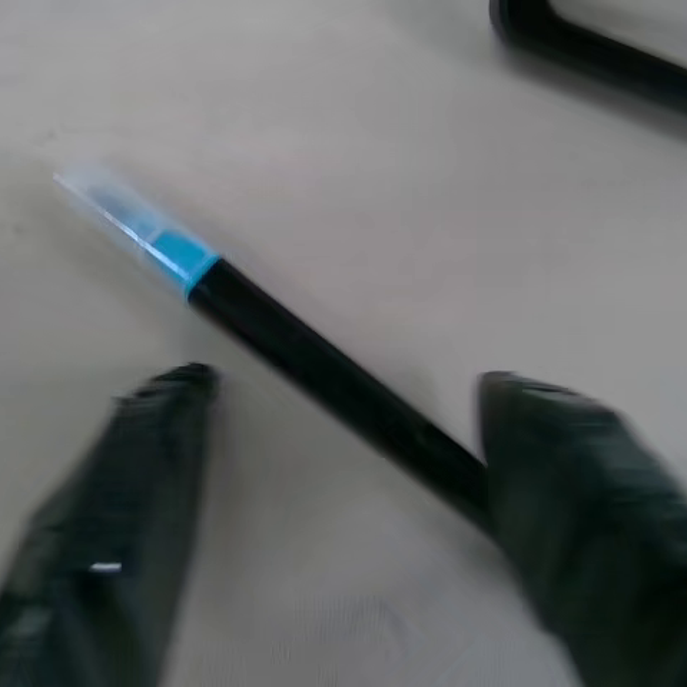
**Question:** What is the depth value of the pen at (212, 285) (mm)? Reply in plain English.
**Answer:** Maybe 102 mm.

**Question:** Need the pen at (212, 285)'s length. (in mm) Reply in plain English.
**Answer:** It's 97 mm long.

